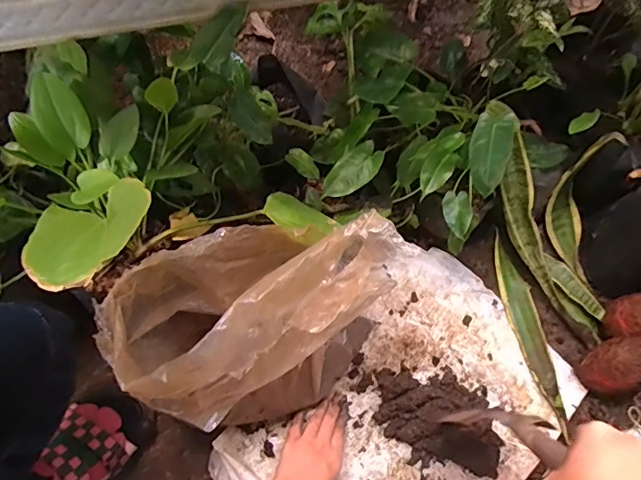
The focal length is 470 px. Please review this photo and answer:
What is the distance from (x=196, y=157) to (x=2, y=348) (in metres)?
0.293

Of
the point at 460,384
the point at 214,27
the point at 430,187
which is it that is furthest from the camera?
the point at 460,384

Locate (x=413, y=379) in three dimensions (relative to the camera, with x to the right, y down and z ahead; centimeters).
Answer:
(12.9, 19.3, 65.0)

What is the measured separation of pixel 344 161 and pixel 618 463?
1.385 ft

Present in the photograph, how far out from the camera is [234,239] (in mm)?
484

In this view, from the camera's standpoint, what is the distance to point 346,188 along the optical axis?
0.593 m

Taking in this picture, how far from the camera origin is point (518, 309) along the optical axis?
0.699 meters

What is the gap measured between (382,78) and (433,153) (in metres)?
0.113

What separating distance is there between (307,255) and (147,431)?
34.0cm

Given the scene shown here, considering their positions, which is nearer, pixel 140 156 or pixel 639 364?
pixel 140 156

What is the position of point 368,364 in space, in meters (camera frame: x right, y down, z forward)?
(0.068, 0.174, 0.657)

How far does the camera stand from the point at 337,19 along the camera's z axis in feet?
1.893

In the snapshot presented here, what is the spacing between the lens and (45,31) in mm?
488

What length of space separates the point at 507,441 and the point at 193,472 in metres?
0.415

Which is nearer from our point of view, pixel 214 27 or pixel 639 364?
pixel 214 27

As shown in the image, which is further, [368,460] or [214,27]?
[368,460]

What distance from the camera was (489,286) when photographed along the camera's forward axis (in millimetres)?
713

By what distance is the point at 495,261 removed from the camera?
0.725 metres

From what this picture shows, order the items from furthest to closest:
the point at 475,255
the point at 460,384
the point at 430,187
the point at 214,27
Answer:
the point at 475,255
the point at 460,384
the point at 430,187
the point at 214,27

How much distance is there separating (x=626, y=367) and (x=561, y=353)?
0.082 meters

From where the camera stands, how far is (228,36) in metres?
0.516

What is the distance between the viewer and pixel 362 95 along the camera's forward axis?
60.7 cm

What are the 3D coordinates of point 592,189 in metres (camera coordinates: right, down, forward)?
(0.408, -0.075, 0.704)
